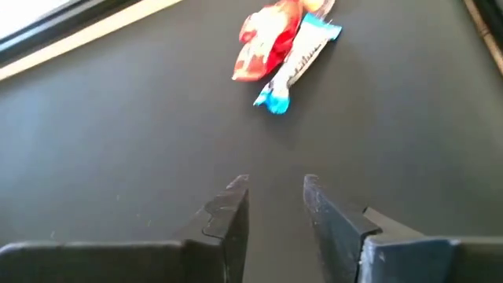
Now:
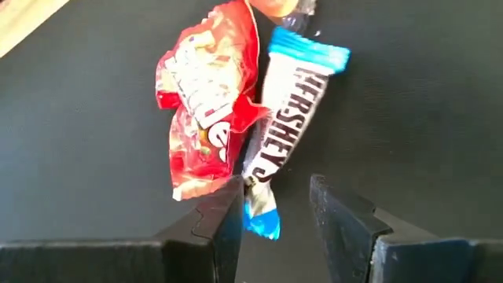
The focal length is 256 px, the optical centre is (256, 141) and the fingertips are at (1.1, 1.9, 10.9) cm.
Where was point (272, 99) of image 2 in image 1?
[296, 49]
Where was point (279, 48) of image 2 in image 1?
[307, 20]
